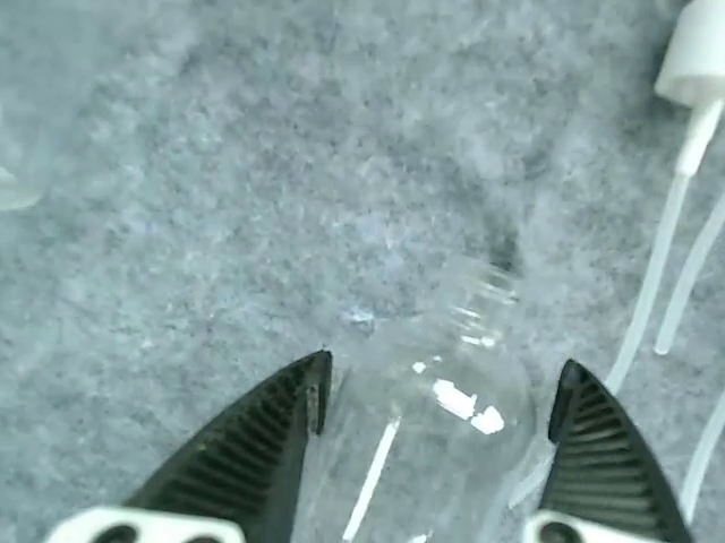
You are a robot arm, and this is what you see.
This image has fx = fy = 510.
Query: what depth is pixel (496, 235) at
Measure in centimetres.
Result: From the viewpoint of this photo, pixel (496, 235) is 12.6 centimetres away.
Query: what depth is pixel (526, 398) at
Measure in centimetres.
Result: From the viewpoint of this photo, pixel (526, 398) is 13.4 centimetres away.
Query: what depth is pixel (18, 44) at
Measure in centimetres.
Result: From the viewpoint of this photo, pixel (18, 44) is 11.1 centimetres away.
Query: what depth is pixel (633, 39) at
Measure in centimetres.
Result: From the viewpoint of this photo, pixel (633, 39) is 11.9 centimetres away.
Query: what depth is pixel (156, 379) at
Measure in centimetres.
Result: From the viewpoint of this photo, pixel (156, 379) is 12.7 centimetres away.
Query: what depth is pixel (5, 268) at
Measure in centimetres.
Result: From the viewpoint of this photo, pixel (5, 268) is 12.0 centimetres away.
